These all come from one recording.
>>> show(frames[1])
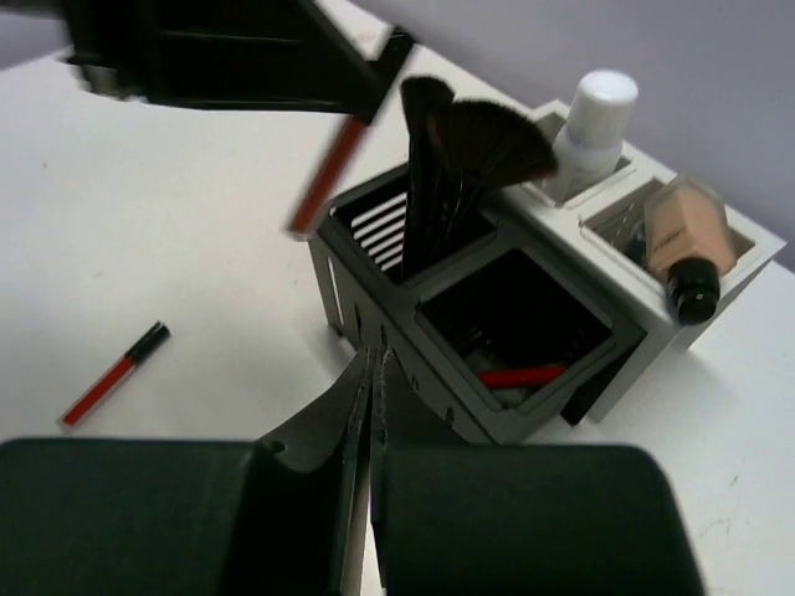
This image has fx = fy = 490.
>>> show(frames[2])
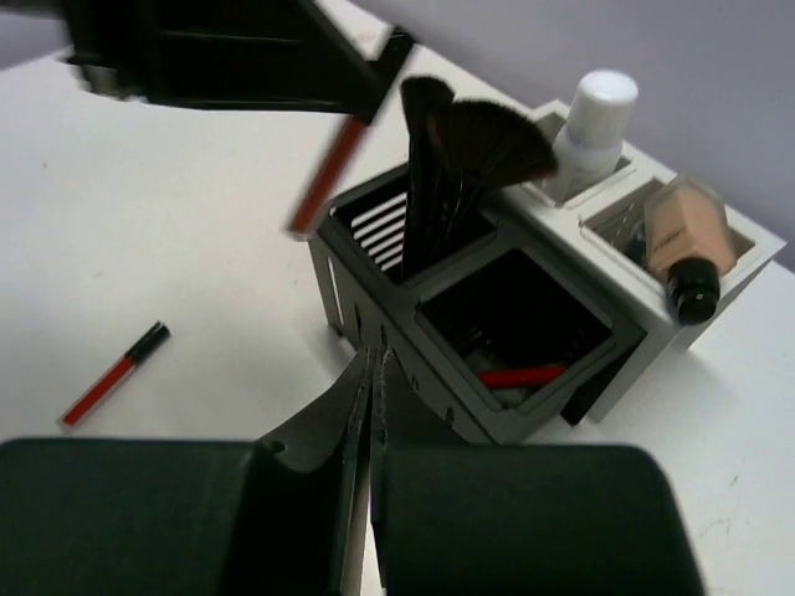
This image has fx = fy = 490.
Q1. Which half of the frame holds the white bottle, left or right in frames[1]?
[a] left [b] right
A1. [b]

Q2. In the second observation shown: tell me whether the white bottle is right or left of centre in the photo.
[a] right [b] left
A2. [a]

